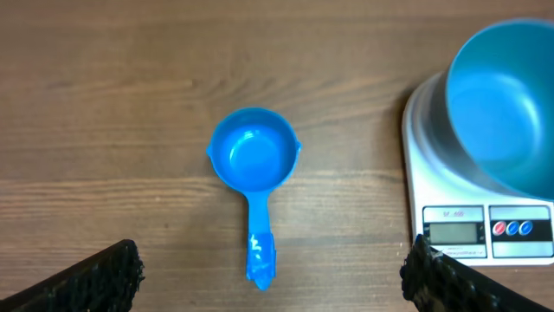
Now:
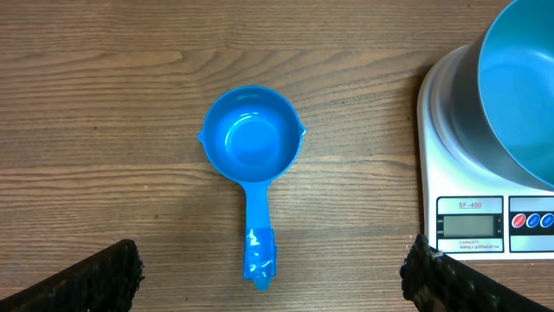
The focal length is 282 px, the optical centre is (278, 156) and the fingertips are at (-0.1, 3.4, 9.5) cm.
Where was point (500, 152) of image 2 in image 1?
[471, 163]
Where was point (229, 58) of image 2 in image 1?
[234, 85]
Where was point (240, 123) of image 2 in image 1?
[243, 140]
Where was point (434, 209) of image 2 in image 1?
[420, 217]
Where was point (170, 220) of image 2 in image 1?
[179, 229]
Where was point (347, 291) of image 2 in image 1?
[343, 296]
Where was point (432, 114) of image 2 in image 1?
[415, 132]
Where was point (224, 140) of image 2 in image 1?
[229, 155]
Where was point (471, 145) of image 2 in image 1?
[449, 158]
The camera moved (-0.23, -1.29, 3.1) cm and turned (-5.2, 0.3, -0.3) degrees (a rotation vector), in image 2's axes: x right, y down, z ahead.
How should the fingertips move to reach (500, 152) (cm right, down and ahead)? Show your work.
In image 1: (471, 163)
Lens distortion: small
Without the rotation = (471, 163) rotated by (5.2, -0.3, 0.3) degrees = (469, 138)
Shift in x = 469 - 500 = -31 px
Pixels from centre = 469 - 278 = 191 px
Depth = (focal length * move right - pixels from centre * move ahead) / shift = (282 * (-0.23) - 191 * 3.1) / (-31) = (-64.86 - 592.1) / (-31) = -656.96 / (-31) = 21.2 cm
Right of the camera: about 17.0 cm
Down from the camera: about -0.3 cm
From the fingertips = (right, down, depth) - fingertips = (17.0, -0.3, 21.2) - (-0.1, 3.4, 9.5) = (17.1, -3.7, 11.7) cm
Between the fingers? no
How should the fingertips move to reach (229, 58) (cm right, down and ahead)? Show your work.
In image 1: (234, 85)
Lens distortion: small
Without the rotation = (234, 85) rotated by (5.2, -0.3, 0.3) degrees = (232, 57)
Shift in x = 232 - 229 = 3 px, too small to triangulate
Depth: about 30.4 cm
Right of the camera = (x - centre x) * depth / focal length = (229 - 278) * 30.4 / 282 = -5.3 cm
Down from the camera = (y - centre y) * depth / focal length = (58 - 156) * 30.4 / 282 = -10.6 cm
From the fingertips = (right, down, depth) - fingertips = (-5.3, -10.6, 30.4) - (-0.1, 3.4, 9.5) = (-5.2, -14.0, 20.9) cm
Between the fingers? no
